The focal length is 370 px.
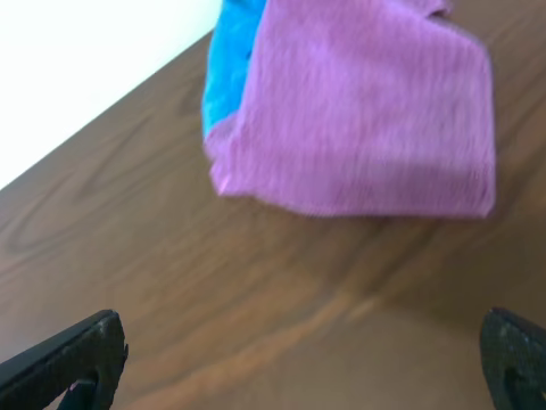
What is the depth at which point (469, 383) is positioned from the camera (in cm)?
16.9

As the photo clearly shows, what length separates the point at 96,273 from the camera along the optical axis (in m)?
0.326

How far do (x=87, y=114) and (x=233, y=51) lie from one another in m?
0.232

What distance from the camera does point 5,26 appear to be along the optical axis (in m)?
0.369

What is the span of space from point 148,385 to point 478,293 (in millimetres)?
216

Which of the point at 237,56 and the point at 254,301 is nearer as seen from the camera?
the point at 254,301

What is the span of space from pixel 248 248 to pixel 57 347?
189mm

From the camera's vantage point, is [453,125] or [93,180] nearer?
[453,125]

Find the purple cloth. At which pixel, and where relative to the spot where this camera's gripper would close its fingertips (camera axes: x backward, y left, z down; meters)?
[363, 119], offset (-0.145, -0.054, -0.091)

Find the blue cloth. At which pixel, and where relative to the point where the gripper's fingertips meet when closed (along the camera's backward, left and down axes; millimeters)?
(230, 68), offset (-214, 41, -148)

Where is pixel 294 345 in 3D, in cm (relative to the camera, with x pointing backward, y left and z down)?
(-21.8, -1.3, 8.3)

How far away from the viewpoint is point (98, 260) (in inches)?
13.10

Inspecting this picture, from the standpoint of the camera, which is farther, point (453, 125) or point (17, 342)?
point (17, 342)

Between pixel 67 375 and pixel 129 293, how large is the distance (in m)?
0.236

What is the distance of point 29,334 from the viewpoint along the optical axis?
0.333 meters

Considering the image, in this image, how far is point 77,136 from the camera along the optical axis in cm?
44.7

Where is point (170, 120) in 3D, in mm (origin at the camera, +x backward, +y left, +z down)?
(-374, 102, -85)

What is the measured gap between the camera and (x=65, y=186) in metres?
0.410

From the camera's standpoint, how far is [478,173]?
0.655ft
